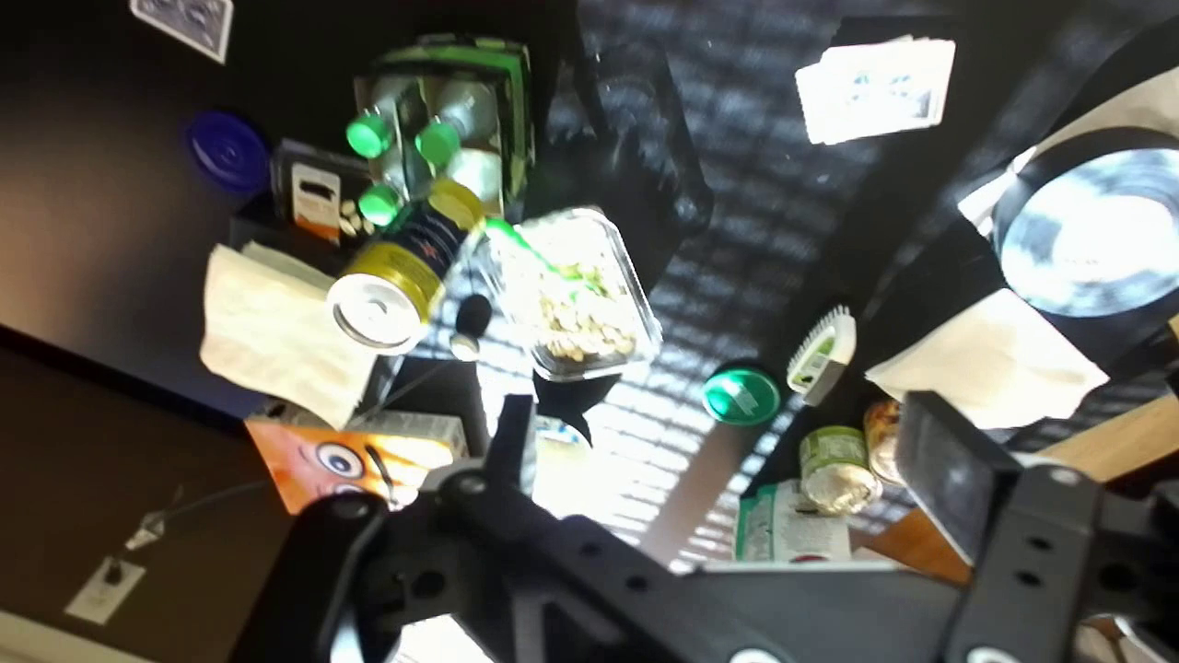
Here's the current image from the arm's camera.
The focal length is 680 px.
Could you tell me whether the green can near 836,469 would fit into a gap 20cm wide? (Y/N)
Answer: Y
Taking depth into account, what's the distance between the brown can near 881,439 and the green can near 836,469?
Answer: 5.9cm
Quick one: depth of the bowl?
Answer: 84.8cm
